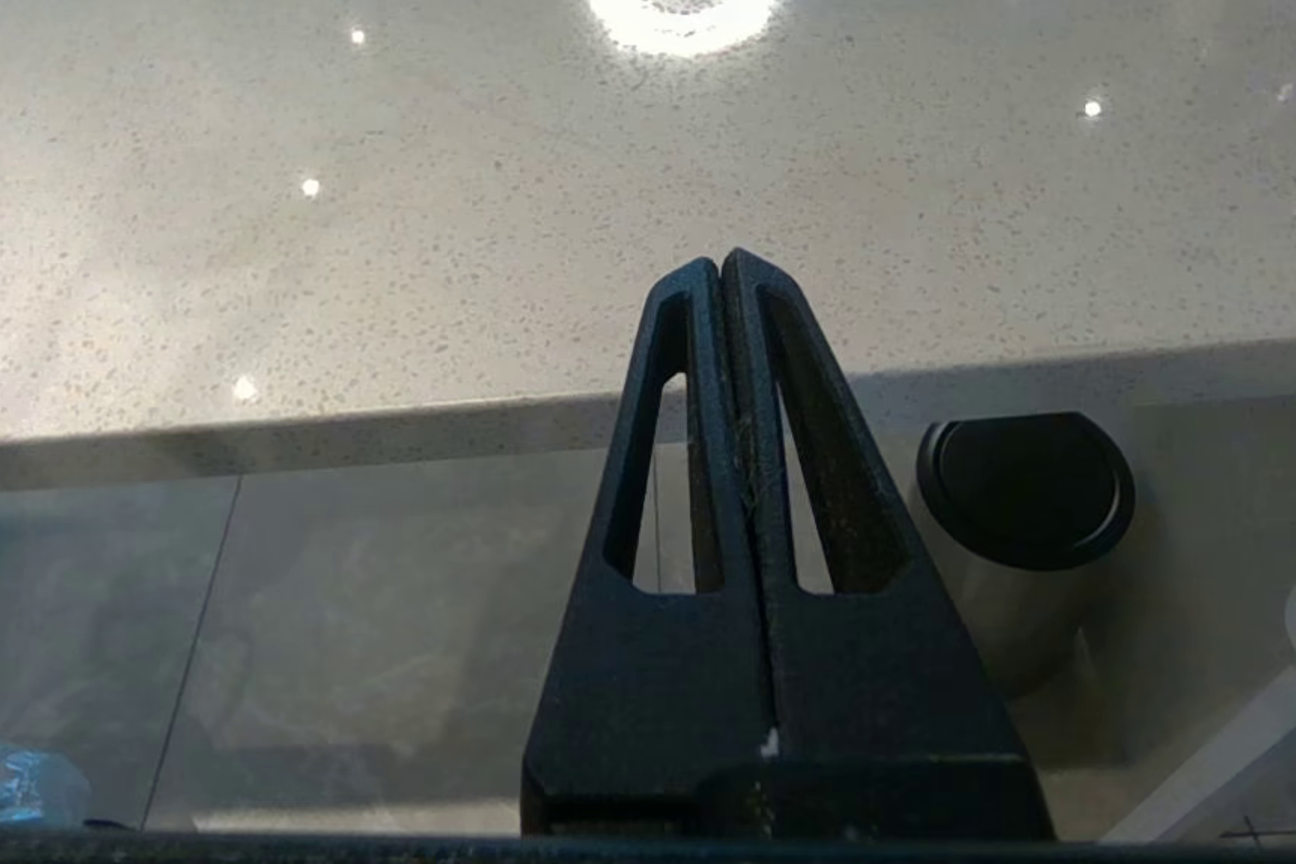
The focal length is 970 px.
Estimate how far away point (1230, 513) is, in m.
0.803
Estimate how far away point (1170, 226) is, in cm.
41.5
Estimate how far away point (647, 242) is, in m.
0.434
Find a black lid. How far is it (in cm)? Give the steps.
Location: (1024, 478)
Edges: (926, 503), (1132, 484)
Apparent size = √((1132 - 926)² + (503 - 484)²) = 207 px
Physical size ≈ 19.5 cm
Distance from the camera = focal length × physical size / apparent size = 970 × 19.5 / 207 = 91.4 cm
